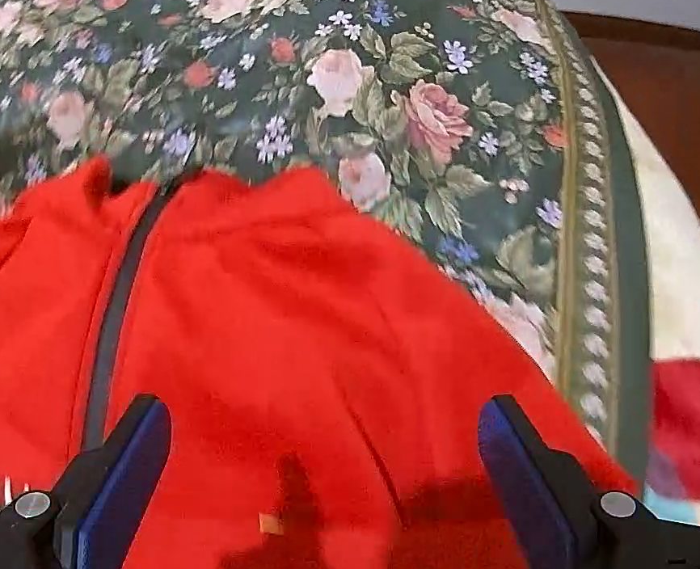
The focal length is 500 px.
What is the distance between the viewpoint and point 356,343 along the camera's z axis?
8.42 inches

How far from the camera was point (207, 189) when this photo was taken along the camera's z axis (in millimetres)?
261

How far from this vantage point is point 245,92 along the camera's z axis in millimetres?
315

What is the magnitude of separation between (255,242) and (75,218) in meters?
0.11

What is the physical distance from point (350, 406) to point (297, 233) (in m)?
0.09

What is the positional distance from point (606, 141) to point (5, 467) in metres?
0.43

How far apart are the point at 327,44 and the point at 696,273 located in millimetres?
304

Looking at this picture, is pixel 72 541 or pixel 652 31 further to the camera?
pixel 652 31

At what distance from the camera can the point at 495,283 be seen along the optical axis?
279mm

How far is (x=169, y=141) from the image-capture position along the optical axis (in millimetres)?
319

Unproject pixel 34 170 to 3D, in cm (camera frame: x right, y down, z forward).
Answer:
(-28.3, -10.2, 37.5)

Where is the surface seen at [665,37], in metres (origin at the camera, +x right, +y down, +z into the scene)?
(0.965, -0.733, 1.143)

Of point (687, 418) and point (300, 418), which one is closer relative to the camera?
point (300, 418)

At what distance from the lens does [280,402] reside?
20.1cm

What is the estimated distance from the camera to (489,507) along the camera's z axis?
0.618 feet

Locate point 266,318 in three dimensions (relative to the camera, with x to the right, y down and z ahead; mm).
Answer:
(-37, 15, 216)

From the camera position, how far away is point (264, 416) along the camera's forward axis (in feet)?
0.65

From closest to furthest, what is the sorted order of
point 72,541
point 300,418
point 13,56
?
point 72,541 → point 300,418 → point 13,56

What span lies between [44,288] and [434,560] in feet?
0.78

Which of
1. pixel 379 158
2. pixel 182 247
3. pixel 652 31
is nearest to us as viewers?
pixel 182 247

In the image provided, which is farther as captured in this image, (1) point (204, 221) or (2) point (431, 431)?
(1) point (204, 221)

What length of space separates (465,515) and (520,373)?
6.8 cm

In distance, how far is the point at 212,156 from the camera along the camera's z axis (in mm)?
307
